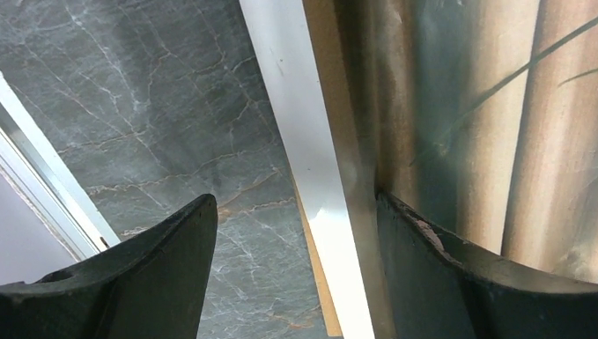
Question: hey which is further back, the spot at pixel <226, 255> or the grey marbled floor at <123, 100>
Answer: The spot at pixel <226, 255>.

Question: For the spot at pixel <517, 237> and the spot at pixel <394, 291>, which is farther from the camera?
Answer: The spot at pixel <517, 237>.

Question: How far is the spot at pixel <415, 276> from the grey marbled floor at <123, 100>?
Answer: 109 millimeters.

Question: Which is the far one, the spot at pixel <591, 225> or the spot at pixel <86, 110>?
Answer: The spot at pixel <591, 225>.

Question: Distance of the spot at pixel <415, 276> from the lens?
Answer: 100 millimeters.

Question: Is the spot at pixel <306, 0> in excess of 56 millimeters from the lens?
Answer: Yes.

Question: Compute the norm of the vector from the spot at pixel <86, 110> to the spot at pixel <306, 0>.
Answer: 87 millimeters.

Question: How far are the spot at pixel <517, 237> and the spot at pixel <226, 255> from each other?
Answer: 131 millimeters.

